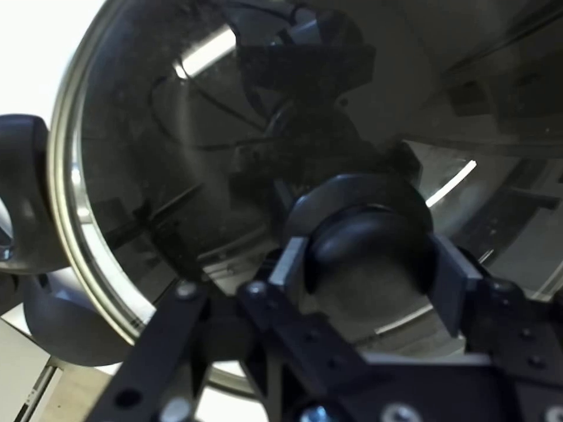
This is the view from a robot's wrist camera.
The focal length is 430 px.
With the surface at (423, 390) set to zero depth, the surface at (431, 293) sits at 7 centimeters.
Measured point to point, the surface at (112, 162) and the pot handle at (27, 193) are 5 centimeters apart.
The estimated distance from the surface at (562, 250) to the surface at (37, 170) is 25 centimeters.
The distance between the lens and the pot handle at (27, 193) is 20 centimeters.
In this image, the depth of the surface at (117, 306) is roughly 21 centimeters.
The 3D distance between the surface at (431, 293) and the surface at (423, 390) comes to 8 centimeters.
